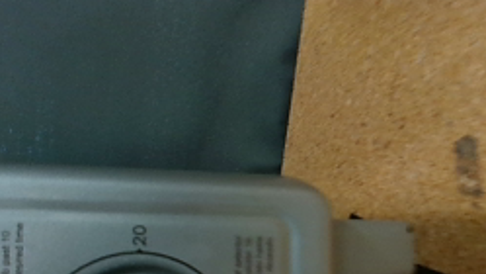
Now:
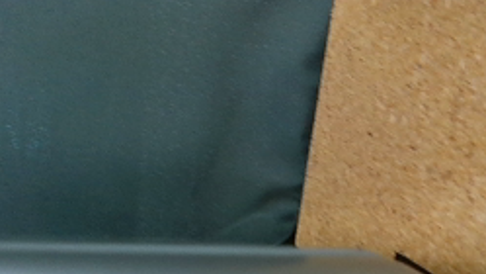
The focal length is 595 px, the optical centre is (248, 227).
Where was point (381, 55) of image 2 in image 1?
[340, 48]
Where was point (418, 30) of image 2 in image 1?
[367, 27]
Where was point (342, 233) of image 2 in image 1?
hidden
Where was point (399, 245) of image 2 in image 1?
[353, 207]
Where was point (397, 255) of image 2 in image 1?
[351, 215]
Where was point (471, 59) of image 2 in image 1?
[404, 49]
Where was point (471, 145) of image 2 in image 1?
[403, 119]
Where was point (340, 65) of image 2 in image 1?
[310, 59]
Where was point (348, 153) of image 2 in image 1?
[316, 134]
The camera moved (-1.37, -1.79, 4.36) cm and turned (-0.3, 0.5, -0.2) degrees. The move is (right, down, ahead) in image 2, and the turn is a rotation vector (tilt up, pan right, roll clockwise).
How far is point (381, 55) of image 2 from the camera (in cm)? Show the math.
Match in image 1: (340, 48)
Lens distortion: small
With the camera's turn undone = (340, 48) rotated by (0.3, -0.5, 0.2) degrees = (335, 45)
Disparity in x = 335 − 381 = -46 px
Pixels from centre = 335 − 248 = 87 px
Depth = (focal length × move right − pixels from centre × move ahead) ÷ disparity = (595 × (-1.37) − 87 × 4.36) ÷ (-46) = (-815.15 − 379.32) ÷ (-46) = -1194.47 ÷ (-46) = 26.0 cm
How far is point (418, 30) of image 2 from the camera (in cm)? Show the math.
Match in image 1: (367, 27)
Lens distortion: small
With the camera's turn undone = (367, 27) rotated by (0.3, -0.5, 0.2) degrees = (363, 24)
Disparity in x = 363 − 418 = -55 px
Pixels from centre = 363 − 248 = 115 px
Depth = (focal length × move right − pixels from centre × move ahead) ÷ disparity = (595 × (-1.37) − 115 × 4.36) ÷ (-55) = (-815.15 − 501.4) ÷ (-55) = -1316.55 ÷ (-55) = 23.9 cm
